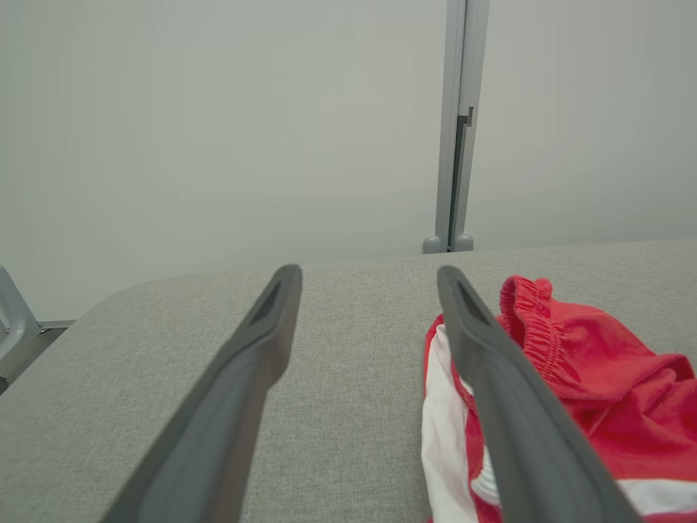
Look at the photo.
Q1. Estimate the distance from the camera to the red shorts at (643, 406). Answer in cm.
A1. It's 17.6 cm away.

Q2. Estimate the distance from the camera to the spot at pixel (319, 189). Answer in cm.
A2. It's 71.8 cm away.

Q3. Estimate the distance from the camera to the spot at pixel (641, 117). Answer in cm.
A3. It's 61.8 cm away.

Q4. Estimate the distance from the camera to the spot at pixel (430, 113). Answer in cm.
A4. It's 63.5 cm away.

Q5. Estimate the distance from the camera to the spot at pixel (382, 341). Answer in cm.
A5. It's 31.6 cm away.

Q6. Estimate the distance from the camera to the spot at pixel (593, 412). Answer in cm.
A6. It's 18.6 cm away.

